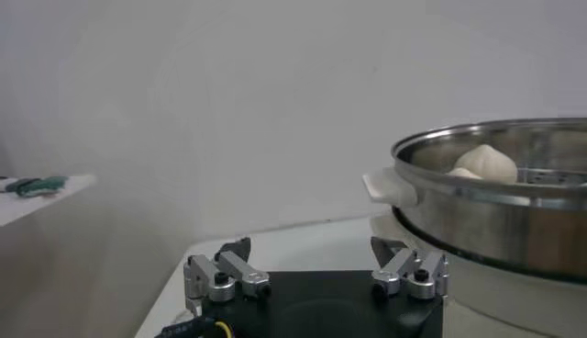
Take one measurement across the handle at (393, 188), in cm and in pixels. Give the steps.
Real span ≈ 4.3 cm
Edges: (370, 196), (410, 183)
Apparent span = √((410 - 370)² + (196 - 183)²) = 42 px
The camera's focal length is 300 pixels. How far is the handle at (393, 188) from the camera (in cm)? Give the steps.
Distance from the camera = focal length × real span / apparent span = 300 × 4.3 / 42 = 30.7 cm
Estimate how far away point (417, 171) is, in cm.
28.3
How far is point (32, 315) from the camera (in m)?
0.73
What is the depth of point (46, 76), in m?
0.60
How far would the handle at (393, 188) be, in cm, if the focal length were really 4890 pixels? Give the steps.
Distance from the camera = focal length × real span / apparent span = 4890 × 4.3 / 42 = 500.6 cm
